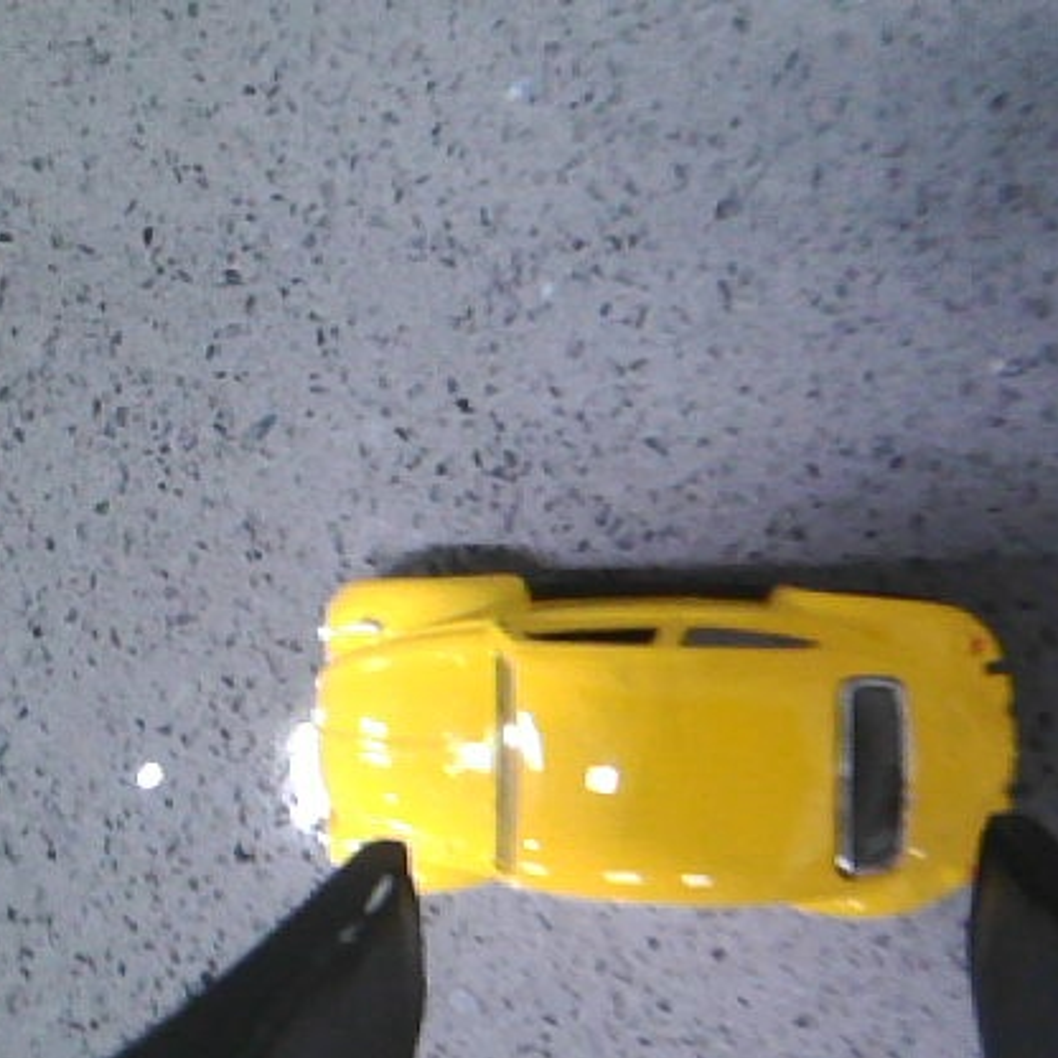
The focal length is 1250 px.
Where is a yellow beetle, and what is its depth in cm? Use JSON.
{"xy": [802, 748], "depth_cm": 16.3}
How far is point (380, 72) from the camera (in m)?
0.20
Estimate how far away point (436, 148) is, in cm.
20.2
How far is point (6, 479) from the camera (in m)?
0.22
